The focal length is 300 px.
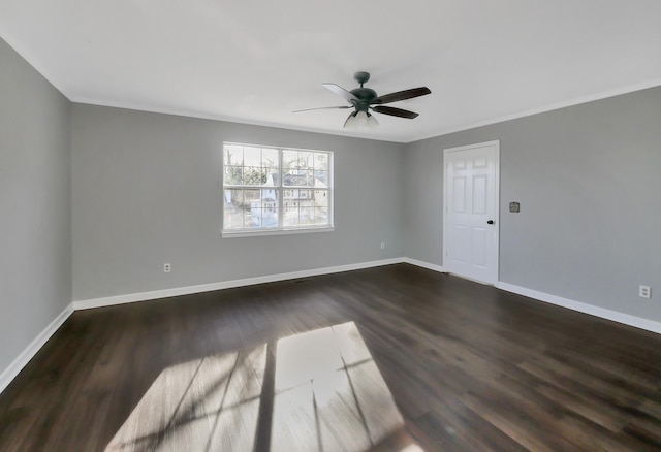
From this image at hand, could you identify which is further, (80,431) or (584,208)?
(584,208)

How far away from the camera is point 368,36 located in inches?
83.0

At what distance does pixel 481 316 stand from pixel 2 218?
4361 mm

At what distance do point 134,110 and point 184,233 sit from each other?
5.31ft

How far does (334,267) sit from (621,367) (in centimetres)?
367

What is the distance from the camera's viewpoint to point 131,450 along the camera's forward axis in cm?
156

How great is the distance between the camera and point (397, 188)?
588cm

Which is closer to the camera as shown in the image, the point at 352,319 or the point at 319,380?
the point at 319,380

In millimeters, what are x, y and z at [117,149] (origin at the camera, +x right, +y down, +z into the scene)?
(-2577, -930, 3607)

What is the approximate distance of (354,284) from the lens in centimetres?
457

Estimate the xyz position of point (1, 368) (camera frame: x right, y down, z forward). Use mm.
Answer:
(-2279, 991, 2068)

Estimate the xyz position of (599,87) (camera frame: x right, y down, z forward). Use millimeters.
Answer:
(2788, -1439, 3094)

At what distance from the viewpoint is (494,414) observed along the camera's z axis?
1.84 metres

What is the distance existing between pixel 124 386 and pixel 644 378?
379cm

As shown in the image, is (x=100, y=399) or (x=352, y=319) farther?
(x=352, y=319)

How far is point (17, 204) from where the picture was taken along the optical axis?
91.0 inches

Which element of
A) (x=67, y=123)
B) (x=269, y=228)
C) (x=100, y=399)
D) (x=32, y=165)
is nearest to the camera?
(x=100, y=399)

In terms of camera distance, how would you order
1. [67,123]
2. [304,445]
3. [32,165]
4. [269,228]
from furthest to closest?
1. [269,228]
2. [67,123]
3. [32,165]
4. [304,445]

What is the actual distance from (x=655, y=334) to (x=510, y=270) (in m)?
1.53

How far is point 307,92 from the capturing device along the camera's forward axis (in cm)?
317

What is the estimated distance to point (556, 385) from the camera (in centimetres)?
212

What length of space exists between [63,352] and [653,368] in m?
4.83

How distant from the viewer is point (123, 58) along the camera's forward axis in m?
2.45
